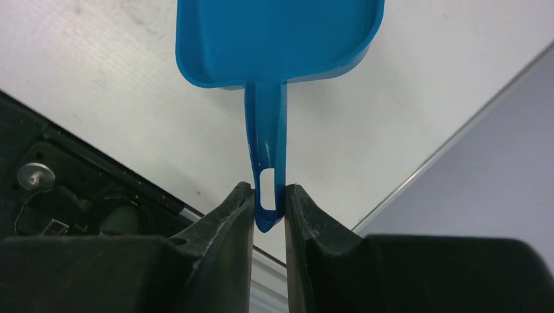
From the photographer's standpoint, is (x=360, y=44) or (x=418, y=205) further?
(x=418, y=205)

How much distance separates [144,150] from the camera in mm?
277

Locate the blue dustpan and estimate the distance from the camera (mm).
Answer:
[274, 39], 139 mm

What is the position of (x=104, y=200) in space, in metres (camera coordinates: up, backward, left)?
(-0.043, -0.274, 0.166)

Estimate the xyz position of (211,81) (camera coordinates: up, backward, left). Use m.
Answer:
(0.037, -0.140, 0.031)

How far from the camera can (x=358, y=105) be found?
31.0 centimetres

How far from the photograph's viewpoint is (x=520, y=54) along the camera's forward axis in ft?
1.08

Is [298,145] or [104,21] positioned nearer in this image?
[104,21]

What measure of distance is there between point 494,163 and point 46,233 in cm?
50.9

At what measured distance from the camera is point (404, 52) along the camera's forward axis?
0.30 metres

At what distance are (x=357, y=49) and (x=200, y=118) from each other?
0.609 feet

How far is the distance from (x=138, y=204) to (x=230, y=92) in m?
0.14

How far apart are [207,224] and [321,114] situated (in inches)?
9.34

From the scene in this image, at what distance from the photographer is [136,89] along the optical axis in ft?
0.83

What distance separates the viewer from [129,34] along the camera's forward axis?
23.6 cm

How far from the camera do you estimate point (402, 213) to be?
0.39 m

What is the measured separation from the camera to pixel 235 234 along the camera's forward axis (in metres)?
0.09

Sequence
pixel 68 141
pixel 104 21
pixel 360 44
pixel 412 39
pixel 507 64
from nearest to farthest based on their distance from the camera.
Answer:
pixel 360 44 < pixel 104 21 < pixel 68 141 < pixel 412 39 < pixel 507 64
